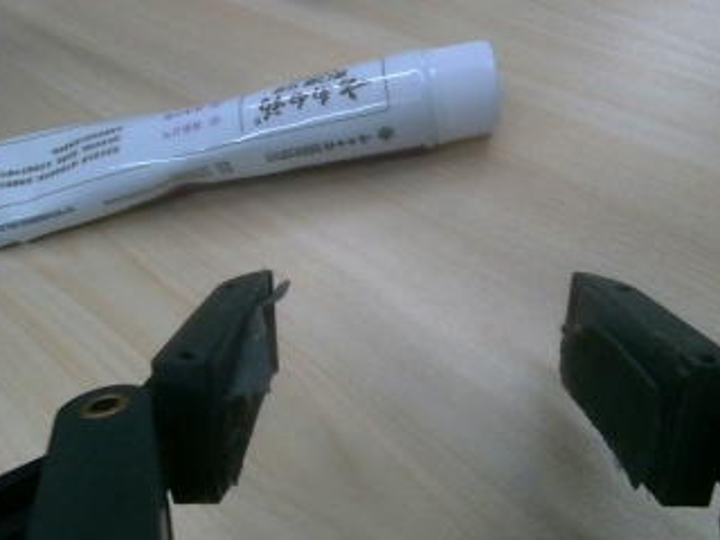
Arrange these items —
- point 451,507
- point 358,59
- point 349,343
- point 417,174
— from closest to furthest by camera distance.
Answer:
point 451,507
point 349,343
point 417,174
point 358,59

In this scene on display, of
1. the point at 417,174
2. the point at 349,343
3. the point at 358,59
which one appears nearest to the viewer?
the point at 349,343

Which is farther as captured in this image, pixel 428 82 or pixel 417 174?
pixel 417 174

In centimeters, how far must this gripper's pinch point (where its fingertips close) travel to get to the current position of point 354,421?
3.9

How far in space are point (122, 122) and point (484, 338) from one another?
0.443 ft

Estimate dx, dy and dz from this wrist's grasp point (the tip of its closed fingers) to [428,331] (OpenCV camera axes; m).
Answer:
(0.007, 0.011, 0.023)

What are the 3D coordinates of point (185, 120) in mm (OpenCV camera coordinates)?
(-54, -47, 153)

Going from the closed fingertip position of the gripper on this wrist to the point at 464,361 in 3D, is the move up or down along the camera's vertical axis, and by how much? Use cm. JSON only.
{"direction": "down", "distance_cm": 1.8}

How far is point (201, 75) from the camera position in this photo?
0.209 metres

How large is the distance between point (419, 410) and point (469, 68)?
0.315 ft

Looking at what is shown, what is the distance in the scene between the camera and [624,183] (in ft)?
0.475

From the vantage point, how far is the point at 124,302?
161 millimetres

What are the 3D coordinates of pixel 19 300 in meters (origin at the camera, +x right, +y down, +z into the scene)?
(-0.116, 0.010, 0.170)

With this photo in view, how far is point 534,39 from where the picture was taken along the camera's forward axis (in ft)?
0.592

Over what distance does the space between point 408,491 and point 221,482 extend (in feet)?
0.206

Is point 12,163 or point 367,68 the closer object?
point 367,68

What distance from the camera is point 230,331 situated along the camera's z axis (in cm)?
7.3

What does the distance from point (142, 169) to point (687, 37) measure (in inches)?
7.48

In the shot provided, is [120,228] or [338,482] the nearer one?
[338,482]

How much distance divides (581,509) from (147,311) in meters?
0.134

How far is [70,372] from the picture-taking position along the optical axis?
0.499ft

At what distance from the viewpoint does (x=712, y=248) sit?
130mm

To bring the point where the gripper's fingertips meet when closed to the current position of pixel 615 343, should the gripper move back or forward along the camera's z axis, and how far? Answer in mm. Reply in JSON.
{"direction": "back", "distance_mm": 36}

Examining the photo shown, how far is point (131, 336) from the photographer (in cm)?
15.4

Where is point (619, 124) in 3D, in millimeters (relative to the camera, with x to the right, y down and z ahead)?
(84, -47, 155)

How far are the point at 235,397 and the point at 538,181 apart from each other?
0.117 metres

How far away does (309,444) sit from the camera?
5.03 inches
